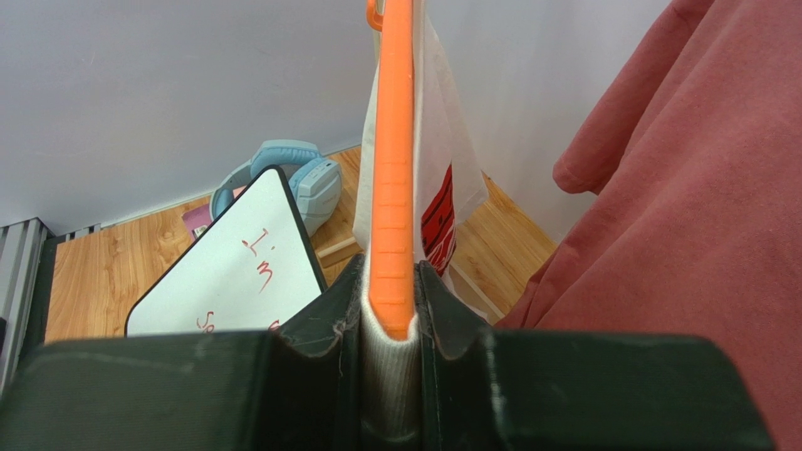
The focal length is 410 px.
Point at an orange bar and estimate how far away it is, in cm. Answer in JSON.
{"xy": [391, 292], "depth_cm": 9.4}
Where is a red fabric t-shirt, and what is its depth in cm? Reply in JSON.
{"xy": [675, 262], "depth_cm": 23.5}
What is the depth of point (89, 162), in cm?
67.3
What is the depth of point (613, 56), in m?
0.418
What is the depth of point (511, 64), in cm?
56.1
